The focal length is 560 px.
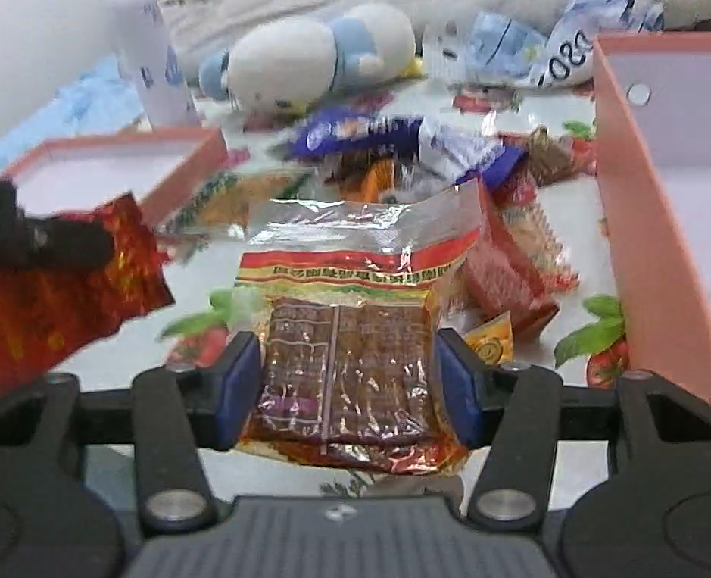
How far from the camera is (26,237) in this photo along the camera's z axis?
0.146 meters

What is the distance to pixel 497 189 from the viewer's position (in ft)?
1.357

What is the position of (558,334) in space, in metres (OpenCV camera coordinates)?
(0.117, 0.028, 0.311)

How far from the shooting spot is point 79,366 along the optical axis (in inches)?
14.26

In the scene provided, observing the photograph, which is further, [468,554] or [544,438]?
[544,438]

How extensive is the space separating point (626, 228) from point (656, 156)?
0.577 ft

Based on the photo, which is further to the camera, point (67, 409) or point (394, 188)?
point (394, 188)

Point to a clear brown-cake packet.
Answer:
(346,347)

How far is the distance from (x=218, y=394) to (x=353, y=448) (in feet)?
0.143

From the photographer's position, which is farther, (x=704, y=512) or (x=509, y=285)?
(x=509, y=285)

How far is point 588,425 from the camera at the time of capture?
90 millimetres

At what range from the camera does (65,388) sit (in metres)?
0.084

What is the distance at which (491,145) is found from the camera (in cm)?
43.8

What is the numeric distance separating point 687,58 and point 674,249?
0.278 meters

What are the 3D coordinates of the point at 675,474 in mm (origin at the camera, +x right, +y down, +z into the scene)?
(40, 25, 60)

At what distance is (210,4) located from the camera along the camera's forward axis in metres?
1.038

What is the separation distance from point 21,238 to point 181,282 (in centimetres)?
28.7

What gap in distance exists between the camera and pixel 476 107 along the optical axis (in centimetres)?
56.2
